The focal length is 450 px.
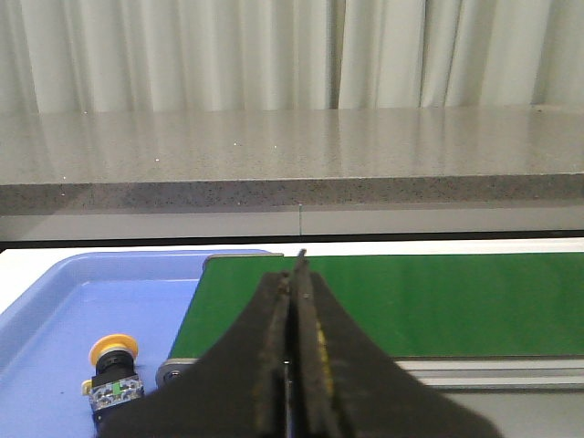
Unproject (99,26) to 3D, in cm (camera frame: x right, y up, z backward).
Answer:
(-46.9, 42.0, -109.7)

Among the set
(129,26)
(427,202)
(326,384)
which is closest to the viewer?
(326,384)

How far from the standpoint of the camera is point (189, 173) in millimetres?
635

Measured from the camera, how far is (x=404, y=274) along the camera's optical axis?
40.7 cm

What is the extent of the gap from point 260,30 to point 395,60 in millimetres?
352

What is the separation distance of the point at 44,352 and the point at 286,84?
911mm

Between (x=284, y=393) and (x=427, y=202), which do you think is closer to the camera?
(x=284, y=393)

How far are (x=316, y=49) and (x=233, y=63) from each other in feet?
0.705

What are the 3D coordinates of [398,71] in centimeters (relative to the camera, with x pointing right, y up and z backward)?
(27.2, 32.8, -116.0)

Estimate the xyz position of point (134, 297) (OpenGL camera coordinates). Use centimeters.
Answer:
(-17.6, -10.9, -50.1)

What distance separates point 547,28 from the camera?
1.128 m

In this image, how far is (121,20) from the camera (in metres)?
1.097

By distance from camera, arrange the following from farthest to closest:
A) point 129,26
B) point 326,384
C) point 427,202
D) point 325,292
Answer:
point 129,26 → point 427,202 → point 325,292 → point 326,384

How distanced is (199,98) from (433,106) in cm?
61.5

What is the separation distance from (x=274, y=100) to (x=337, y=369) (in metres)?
1.162

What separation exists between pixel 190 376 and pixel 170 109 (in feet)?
3.877

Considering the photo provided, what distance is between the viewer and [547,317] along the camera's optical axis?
1.124 feet

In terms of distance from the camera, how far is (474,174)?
1.979 feet

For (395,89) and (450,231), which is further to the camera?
(395,89)

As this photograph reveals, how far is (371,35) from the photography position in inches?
44.78

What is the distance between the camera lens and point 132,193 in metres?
0.608

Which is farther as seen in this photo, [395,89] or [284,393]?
[395,89]

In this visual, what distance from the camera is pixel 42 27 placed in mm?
1091
